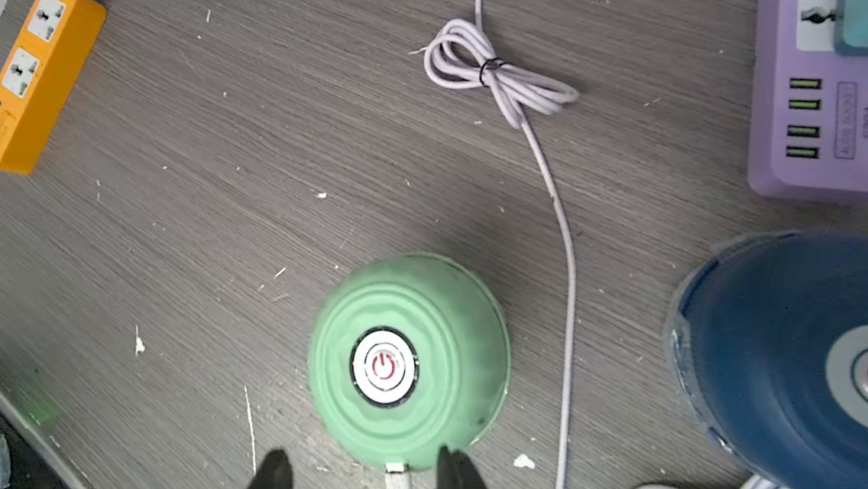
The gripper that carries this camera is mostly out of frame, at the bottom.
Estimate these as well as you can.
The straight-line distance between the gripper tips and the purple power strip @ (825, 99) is 26.7 cm.
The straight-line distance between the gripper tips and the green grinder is 11.0 cm.
